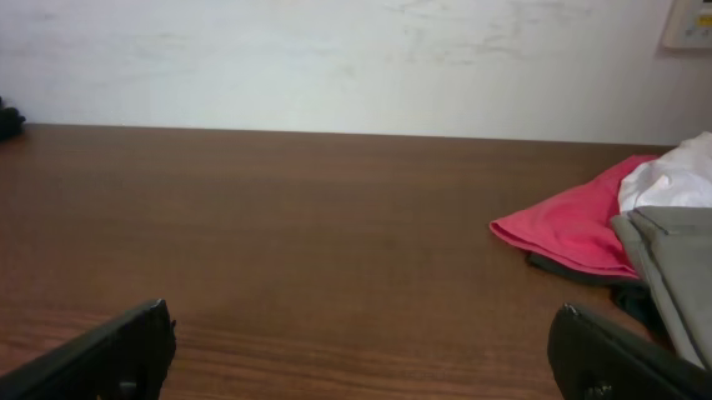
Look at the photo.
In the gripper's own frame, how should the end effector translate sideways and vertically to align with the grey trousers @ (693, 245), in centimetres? 27.4 right and 12.1 down
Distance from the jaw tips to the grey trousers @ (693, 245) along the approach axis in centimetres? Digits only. 20.8
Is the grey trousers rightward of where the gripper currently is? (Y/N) Y.
